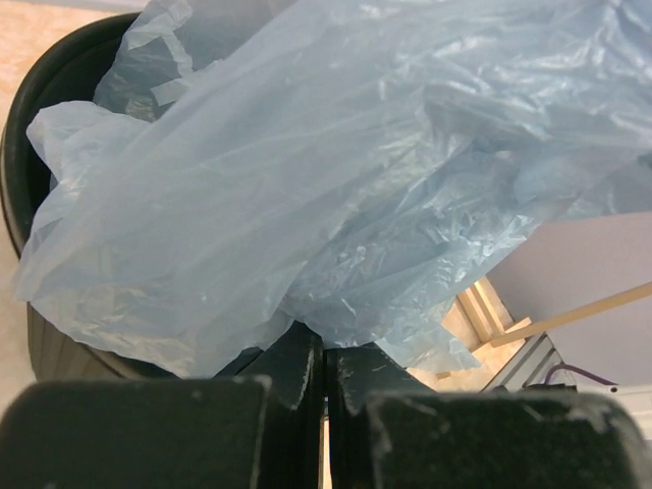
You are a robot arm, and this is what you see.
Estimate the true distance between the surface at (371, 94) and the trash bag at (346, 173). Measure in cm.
roughly 2cm
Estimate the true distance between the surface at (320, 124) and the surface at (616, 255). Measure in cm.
roughly 79cm
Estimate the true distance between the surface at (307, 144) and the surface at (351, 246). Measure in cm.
roughly 3cm
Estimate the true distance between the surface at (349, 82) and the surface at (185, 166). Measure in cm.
roughly 5cm
